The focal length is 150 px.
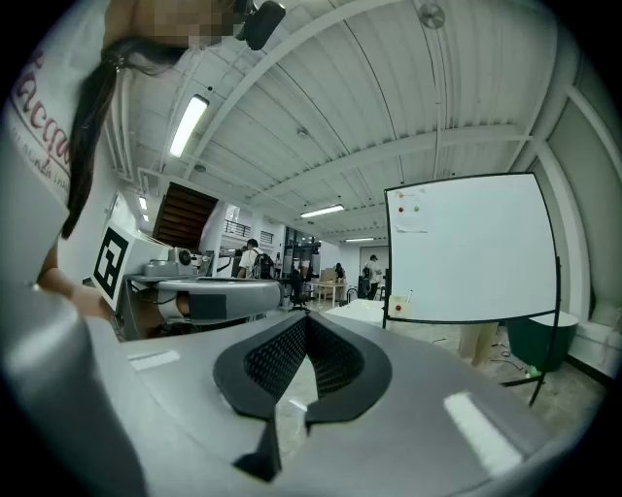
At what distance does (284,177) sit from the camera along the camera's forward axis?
2626 millimetres

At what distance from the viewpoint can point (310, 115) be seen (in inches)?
55.30

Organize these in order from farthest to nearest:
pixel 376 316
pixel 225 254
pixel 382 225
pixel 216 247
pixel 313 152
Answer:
pixel 382 225 → pixel 225 254 → pixel 216 247 → pixel 313 152 → pixel 376 316

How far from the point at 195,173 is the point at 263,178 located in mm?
1389

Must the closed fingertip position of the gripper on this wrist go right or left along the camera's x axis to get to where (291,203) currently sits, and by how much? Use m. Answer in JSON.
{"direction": "left", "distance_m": 0.519}

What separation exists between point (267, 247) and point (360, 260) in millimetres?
2713

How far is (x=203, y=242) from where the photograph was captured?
3.533 meters

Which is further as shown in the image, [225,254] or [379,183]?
[225,254]

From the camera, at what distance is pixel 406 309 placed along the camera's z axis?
671mm

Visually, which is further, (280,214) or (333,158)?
(280,214)

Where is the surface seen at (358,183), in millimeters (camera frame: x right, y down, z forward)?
(915, -1213, 2702)

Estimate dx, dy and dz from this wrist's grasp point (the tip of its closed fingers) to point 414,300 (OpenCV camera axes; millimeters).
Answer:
(597, 265, 607)

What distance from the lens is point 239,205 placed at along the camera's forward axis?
3232 millimetres

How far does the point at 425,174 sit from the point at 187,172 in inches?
164.88

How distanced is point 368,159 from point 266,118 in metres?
1.437

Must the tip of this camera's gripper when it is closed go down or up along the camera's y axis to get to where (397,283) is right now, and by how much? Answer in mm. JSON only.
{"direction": "down", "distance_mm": 180}

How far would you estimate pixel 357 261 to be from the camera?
420.2 centimetres

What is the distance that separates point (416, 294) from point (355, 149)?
205.5 centimetres

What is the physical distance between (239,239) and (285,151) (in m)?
2.888

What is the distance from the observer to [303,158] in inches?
84.52

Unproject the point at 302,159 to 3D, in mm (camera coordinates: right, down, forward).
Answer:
(-146, -1384, 2169)

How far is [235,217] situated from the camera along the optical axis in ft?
12.903

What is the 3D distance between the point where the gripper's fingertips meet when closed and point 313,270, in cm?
420.3

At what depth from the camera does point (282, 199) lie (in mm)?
3424

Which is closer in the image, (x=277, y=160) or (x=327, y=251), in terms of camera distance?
(x=277, y=160)

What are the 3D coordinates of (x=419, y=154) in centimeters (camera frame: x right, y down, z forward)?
(162.2, -136.7, 170.9)

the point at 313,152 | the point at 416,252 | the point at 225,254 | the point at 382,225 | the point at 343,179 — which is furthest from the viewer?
the point at 382,225
